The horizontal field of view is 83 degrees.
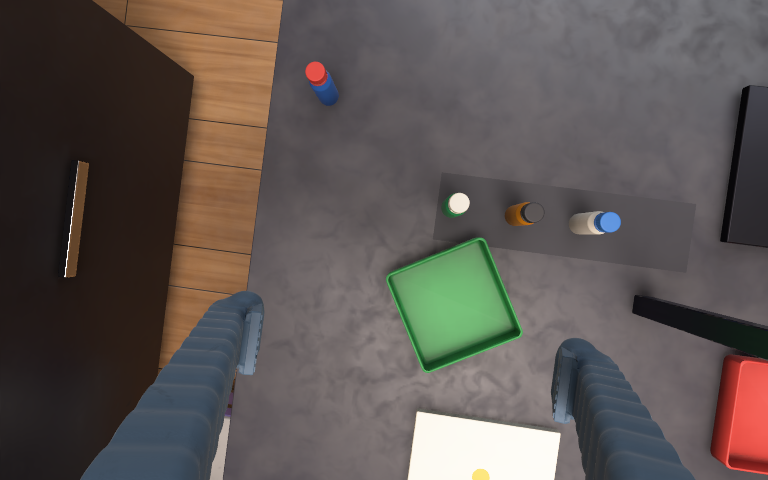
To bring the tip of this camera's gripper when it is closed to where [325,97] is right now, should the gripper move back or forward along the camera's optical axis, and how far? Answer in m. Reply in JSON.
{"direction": "forward", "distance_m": 0.234}

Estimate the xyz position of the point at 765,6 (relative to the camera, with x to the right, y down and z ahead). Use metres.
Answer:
(0.466, -0.285, 0.535)

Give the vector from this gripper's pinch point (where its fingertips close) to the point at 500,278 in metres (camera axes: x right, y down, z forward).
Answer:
(0.126, -0.027, 0.232)

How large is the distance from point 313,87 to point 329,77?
2.2 cm

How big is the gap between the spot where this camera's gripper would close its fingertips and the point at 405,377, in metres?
0.289

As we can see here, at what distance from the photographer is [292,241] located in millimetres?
568

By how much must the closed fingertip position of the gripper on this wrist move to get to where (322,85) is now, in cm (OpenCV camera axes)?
(-8.4, -24.8, 20.4)

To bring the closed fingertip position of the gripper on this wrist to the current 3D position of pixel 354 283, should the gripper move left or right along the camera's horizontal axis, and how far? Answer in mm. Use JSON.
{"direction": "left", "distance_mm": 52}

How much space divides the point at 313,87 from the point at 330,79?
2.2 cm

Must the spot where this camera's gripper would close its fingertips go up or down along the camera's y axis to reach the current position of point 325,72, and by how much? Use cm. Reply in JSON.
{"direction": "up", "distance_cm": 25.6}

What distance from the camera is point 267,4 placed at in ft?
4.370

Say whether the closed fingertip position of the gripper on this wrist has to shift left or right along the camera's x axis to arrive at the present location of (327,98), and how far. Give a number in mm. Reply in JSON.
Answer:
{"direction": "left", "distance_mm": 83}

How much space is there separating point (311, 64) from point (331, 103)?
0.080m

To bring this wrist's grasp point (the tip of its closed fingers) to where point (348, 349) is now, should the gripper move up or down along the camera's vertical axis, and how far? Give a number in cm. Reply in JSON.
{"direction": "down", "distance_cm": 6.9}

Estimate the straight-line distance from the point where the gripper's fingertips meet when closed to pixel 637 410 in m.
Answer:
0.148

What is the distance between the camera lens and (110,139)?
1001mm

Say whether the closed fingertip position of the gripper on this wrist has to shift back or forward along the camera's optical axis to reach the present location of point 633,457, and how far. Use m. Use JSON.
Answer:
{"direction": "back", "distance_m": 0.165}

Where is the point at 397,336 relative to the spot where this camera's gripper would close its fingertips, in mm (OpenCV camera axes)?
(3, 51, 269)

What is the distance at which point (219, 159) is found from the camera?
1346 mm

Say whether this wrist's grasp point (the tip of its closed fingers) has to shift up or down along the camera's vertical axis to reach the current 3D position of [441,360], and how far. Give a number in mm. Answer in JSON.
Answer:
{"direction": "down", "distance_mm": 78}
